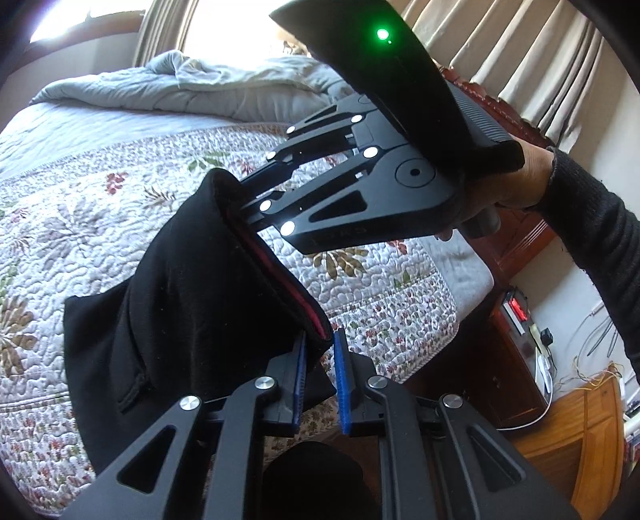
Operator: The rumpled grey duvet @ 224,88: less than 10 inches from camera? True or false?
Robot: false
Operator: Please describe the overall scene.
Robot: The scene shows a bedroom in which black grippers, one of them held by a person's hand, are handling a piece of black fabric in front of a bed. The bed has a floral quilt and rumpled bedding, and light-coloured curtains hang behind it. Wooden furniture and several loose cables are visible on the right.
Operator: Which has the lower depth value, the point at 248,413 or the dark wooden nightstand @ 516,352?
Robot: The point at 248,413 is the nearer one.
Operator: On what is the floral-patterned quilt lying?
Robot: The floral-patterned quilt is lying on the bed.
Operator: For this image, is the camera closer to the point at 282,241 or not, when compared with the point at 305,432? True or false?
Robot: false
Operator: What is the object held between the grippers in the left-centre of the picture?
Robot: It is a piece of black fabric that appears to be a garment.
